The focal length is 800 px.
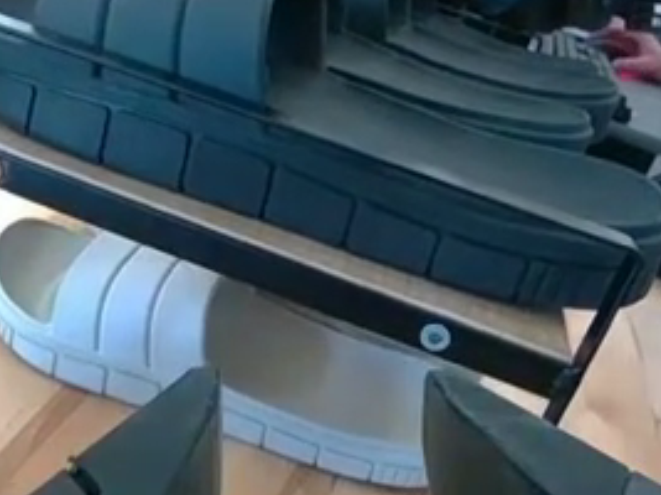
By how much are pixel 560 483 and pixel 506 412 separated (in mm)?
19

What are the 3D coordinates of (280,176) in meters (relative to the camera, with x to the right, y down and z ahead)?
(-0.014, -0.019, 0.215)

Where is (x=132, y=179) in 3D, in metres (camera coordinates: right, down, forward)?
(-0.055, -0.019, 0.219)

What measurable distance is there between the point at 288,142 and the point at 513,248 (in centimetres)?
6.4

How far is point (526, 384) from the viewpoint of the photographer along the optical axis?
0.690 feet

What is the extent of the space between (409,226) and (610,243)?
49 millimetres

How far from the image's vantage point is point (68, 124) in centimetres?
21.7

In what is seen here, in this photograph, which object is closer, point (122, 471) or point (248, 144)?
point (122, 471)

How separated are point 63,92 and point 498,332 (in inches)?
5.21

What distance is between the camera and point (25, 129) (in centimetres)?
21.8

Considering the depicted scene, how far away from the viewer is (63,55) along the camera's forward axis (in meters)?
0.208

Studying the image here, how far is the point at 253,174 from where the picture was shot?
216mm

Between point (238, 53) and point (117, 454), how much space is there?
0.148 m

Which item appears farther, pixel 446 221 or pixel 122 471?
pixel 446 221

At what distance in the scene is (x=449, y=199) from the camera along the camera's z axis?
209 mm

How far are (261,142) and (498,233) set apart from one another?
0.066m

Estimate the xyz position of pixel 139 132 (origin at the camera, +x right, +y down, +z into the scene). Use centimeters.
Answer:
(-5.2, -3.1, 21.5)

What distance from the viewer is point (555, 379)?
0.684ft

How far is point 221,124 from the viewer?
211mm

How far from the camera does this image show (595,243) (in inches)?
8.12
